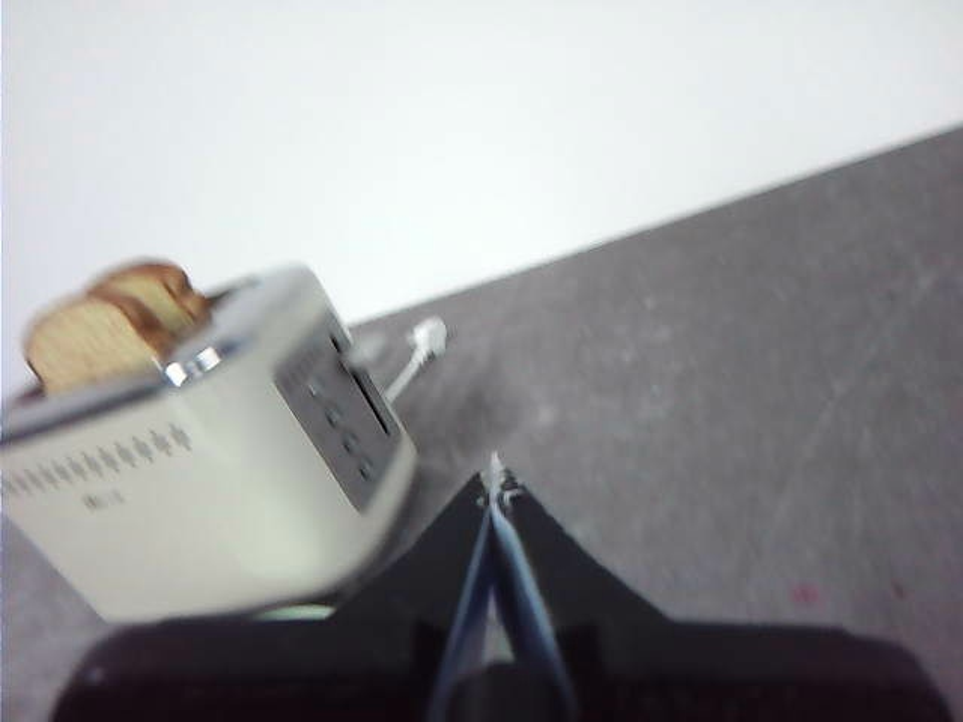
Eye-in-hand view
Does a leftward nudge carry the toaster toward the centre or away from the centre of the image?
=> away from the centre
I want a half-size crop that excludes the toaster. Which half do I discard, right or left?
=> left
